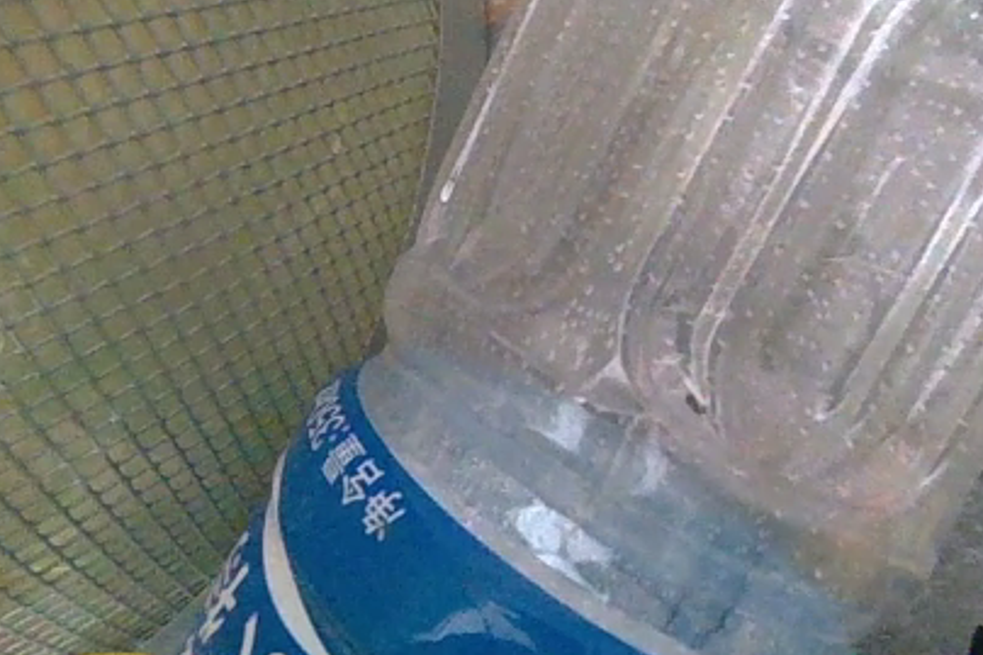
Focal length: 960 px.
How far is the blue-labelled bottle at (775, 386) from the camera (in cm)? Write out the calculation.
True size ≈ 8.6 cm
Endpoints: (428, 209), (970, 485)
Apparent size = √((970 − 428)² + (485 − 209)²) = 608 px
Distance = focal length × true size / apparent size = 960 × 8.6 / 608 = 13.6 cm
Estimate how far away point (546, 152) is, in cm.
14.6
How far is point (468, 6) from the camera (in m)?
0.153
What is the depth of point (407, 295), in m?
0.144
